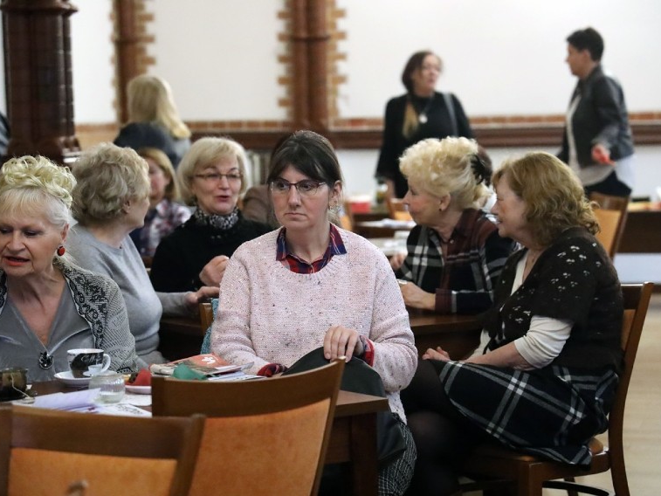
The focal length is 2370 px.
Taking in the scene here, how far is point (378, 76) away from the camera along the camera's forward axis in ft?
59.2

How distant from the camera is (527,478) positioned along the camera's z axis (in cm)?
625

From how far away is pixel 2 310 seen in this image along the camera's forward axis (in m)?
6.21

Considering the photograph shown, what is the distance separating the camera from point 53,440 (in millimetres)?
3986

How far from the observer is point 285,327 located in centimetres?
620

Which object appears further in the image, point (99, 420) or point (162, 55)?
point (162, 55)

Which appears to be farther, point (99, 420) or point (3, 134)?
point (3, 134)

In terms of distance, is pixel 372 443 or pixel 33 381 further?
pixel 33 381

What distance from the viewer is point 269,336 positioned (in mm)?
6212

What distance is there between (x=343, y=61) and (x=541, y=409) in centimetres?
1194

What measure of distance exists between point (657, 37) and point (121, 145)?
596 centimetres

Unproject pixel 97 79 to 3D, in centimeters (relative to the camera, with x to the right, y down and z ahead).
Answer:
(-167, -120, 1695)

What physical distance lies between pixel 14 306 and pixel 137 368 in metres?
0.65

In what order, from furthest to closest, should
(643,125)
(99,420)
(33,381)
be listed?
(643,125), (33,381), (99,420)

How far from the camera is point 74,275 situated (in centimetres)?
645

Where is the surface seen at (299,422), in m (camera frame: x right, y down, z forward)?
(-0.06, 0.33, 4.48)

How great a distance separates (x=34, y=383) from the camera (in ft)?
18.9

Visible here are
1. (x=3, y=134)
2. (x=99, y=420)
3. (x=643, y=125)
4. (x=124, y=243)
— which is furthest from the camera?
(x=643, y=125)

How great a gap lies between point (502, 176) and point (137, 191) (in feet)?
4.34

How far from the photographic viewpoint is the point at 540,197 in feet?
22.1

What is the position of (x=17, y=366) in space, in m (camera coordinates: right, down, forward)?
(-0.81, 0.31, 6.14)

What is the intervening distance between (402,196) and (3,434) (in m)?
11.6

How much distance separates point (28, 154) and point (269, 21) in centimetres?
763
